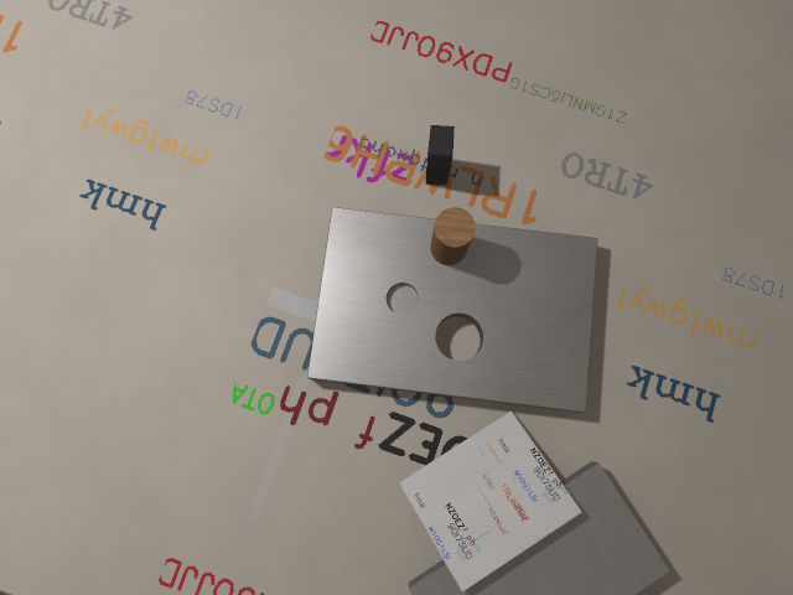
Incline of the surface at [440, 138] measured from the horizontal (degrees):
0
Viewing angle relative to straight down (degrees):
10
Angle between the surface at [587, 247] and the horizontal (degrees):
0
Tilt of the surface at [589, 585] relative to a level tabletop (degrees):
0
